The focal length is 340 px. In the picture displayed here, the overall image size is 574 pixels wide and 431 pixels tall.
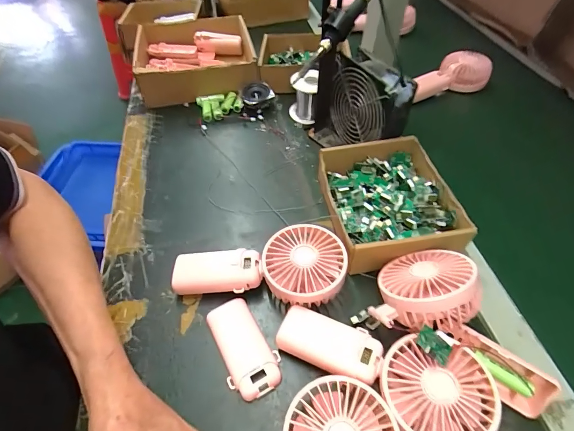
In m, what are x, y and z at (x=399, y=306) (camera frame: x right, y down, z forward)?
(0.103, 0.083, 0.311)

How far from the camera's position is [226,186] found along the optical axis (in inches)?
18.95

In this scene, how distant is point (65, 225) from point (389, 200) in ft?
1.151

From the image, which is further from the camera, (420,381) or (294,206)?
(294,206)

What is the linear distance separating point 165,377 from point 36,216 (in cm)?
19.1

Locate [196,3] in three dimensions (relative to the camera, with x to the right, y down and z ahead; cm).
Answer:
(-20.8, -48.9, 77.6)

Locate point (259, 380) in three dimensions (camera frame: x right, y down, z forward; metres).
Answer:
(-0.025, 0.150, 0.308)

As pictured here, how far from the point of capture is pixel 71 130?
2014 millimetres

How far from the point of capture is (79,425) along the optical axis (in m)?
0.302

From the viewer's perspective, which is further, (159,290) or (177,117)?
(177,117)

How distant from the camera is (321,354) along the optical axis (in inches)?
12.08

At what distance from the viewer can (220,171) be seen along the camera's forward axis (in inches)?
19.72

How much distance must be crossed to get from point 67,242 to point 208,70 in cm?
37.4

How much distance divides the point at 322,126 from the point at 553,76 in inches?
18.35

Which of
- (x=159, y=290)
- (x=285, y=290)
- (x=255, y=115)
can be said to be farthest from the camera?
(x=255, y=115)

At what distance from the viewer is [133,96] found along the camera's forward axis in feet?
2.046

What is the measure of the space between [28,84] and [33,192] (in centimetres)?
235.0

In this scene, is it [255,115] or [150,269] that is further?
[255,115]

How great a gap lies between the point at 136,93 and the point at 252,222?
0.374 metres

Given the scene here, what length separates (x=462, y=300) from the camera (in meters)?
0.293

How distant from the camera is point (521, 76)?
2.202ft

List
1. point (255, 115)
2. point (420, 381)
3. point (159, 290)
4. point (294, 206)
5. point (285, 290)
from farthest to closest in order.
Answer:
point (255, 115) > point (294, 206) > point (159, 290) > point (285, 290) > point (420, 381)

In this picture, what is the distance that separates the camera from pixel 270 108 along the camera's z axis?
588mm
